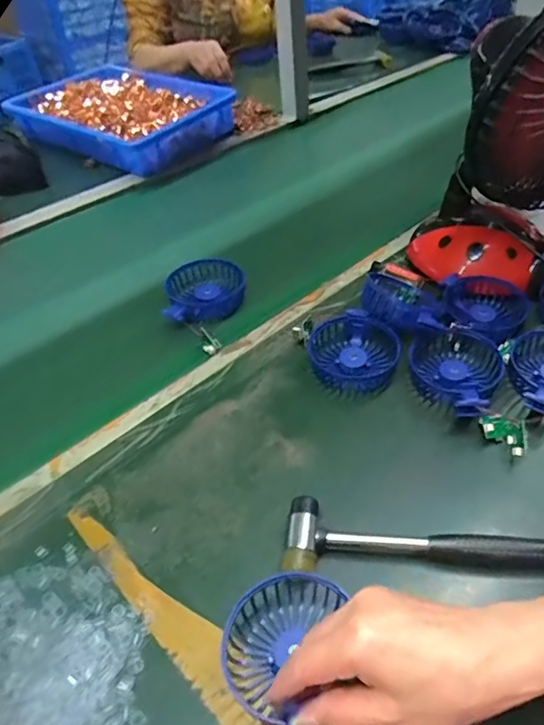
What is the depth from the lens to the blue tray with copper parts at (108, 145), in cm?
97.5
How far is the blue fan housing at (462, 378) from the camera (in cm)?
52.1
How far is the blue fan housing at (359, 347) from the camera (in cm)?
55.0
